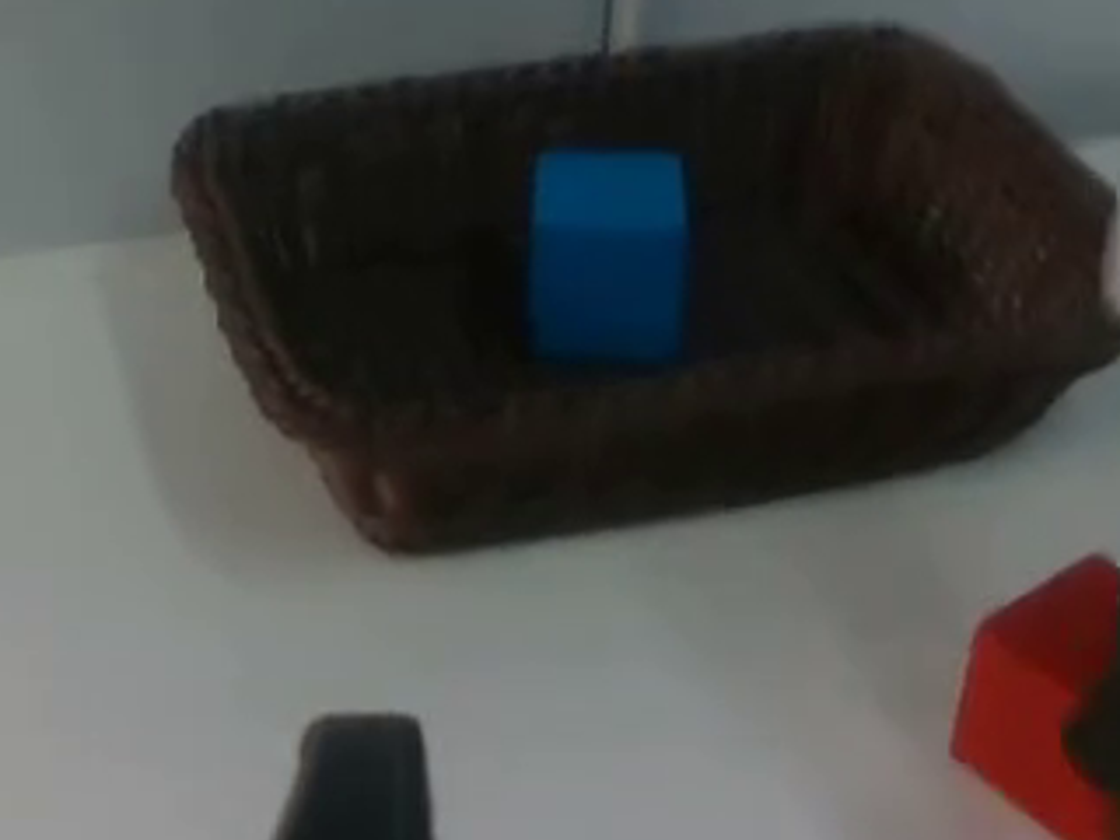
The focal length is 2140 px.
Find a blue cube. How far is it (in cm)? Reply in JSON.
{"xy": [607, 264], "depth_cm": 68.6}
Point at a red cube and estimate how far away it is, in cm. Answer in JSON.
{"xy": [1041, 649], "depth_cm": 56.0}
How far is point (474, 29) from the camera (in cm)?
79.0
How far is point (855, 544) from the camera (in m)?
0.665
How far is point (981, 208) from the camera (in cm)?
73.5
